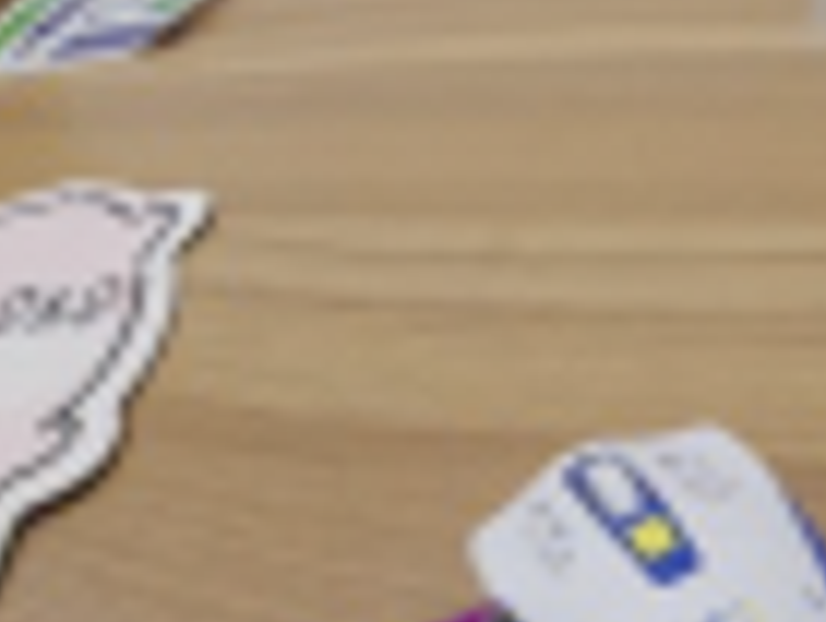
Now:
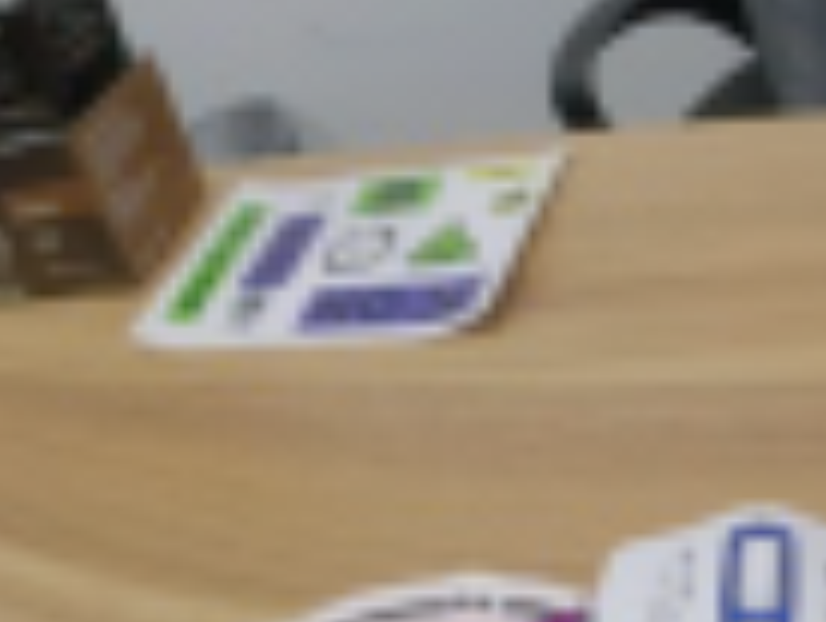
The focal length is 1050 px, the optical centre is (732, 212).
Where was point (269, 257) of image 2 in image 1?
[52, 16]
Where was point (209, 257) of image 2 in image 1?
[12, 19]
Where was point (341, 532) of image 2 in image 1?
[16, 170]
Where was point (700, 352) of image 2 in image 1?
[300, 52]
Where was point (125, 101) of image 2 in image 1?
out of view
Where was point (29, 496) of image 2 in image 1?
out of view
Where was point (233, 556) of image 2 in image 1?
out of view
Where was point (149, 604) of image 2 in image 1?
out of view
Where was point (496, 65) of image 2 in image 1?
out of view
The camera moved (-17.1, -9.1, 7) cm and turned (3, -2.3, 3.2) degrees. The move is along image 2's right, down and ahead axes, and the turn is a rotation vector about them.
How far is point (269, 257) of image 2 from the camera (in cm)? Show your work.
Same point in image 1: (52, 16)
Lens distortion: too large to triangulate
Depth ≈ 49.4 cm
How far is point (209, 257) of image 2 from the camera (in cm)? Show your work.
Same point in image 1: (12, 19)
Lens distortion: too large to triangulate
Depth ≈ 50.3 cm
